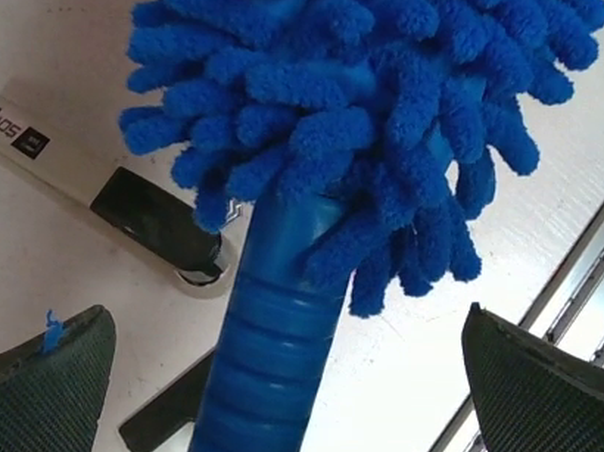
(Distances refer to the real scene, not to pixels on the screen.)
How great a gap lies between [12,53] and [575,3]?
1.033 ft

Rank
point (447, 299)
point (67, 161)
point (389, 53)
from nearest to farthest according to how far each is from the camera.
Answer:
1. point (389, 53)
2. point (67, 161)
3. point (447, 299)

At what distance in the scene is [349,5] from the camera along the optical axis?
0.309ft

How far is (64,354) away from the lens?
0.12 metres

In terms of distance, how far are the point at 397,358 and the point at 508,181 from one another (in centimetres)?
12.5

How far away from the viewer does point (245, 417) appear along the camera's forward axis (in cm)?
11.1

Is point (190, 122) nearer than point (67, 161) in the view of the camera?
Yes

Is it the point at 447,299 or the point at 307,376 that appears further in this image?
the point at 447,299

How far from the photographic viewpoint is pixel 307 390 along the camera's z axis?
115 millimetres

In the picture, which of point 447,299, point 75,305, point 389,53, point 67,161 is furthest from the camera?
point 447,299

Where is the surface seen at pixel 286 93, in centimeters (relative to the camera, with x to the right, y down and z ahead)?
(-0.3, -2.2, 9.7)

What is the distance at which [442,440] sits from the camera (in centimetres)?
31.4

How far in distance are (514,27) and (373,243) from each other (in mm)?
44

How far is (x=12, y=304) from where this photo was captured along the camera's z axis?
0.30 meters

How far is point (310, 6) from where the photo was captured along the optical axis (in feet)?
0.33

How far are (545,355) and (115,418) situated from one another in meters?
0.25

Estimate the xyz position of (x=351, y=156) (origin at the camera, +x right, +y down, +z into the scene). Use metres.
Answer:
(0.009, -0.012, 0.102)

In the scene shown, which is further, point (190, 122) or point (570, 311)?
point (570, 311)

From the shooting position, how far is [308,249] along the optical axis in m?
0.11

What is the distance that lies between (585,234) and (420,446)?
0.16 meters

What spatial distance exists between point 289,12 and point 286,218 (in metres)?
0.04

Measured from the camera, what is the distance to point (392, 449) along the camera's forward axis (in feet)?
1.02

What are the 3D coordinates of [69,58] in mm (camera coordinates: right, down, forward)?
(-133, -96, 333)
